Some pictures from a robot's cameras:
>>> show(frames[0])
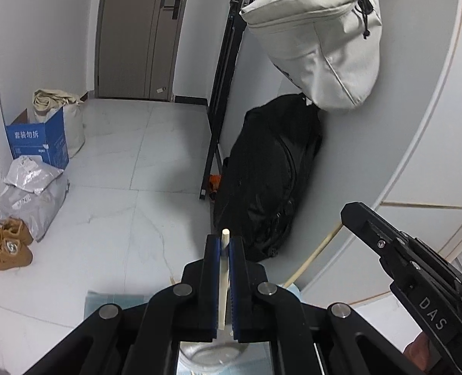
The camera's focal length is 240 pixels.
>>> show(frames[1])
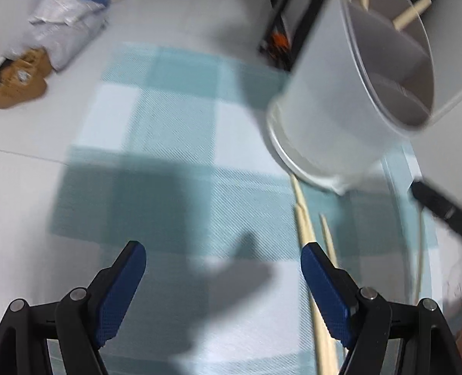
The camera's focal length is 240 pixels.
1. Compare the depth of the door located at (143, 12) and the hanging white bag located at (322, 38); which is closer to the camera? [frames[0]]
The hanging white bag.
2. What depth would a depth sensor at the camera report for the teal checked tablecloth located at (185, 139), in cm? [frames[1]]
Roughly 18.9 cm.
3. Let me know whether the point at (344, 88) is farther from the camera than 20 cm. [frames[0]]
Yes.
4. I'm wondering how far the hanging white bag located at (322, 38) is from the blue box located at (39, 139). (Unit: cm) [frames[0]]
Roughly 126.3 cm.
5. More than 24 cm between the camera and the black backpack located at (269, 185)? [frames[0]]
Yes.
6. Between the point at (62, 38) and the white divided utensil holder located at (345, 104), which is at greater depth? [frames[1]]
The point at (62, 38).
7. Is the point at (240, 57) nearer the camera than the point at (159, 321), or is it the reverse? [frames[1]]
The point at (159, 321).
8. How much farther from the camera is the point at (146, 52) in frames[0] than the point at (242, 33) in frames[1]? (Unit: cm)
89.3 cm.
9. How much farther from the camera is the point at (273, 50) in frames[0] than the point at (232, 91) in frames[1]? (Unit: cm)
9.1 cm.
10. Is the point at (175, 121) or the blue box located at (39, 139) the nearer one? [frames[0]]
The blue box located at (39, 139).
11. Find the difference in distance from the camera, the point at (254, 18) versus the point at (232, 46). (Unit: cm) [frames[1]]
Roughly 20.3 cm.
